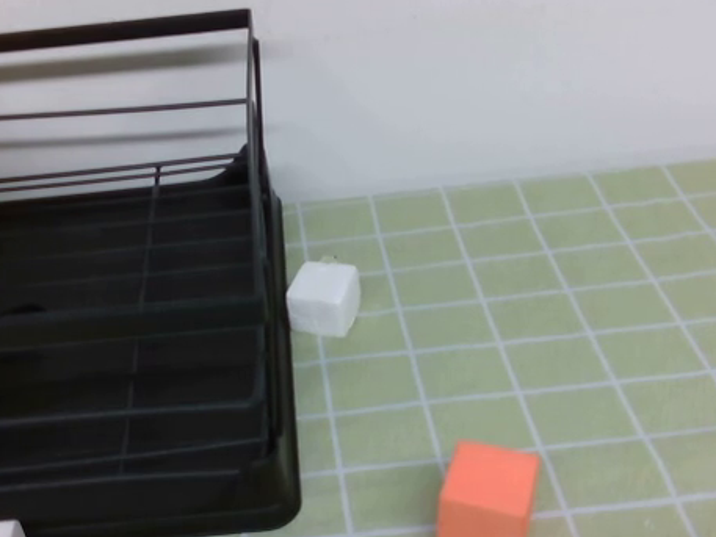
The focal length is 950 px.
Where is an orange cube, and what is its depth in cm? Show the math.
Pixel: (486, 503)
Endpoints: (439, 494), (530, 512)
Apparent span = √((530 − 439)² + (512 − 494)²) = 93 px
Actual span ≈ 3.9 cm
Distance from the camera = focal length × actual span / apparent span = 950 × 3.9 / 93 = 39.8 cm
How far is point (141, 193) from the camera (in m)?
0.671
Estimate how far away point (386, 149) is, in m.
0.670
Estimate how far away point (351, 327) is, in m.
0.567
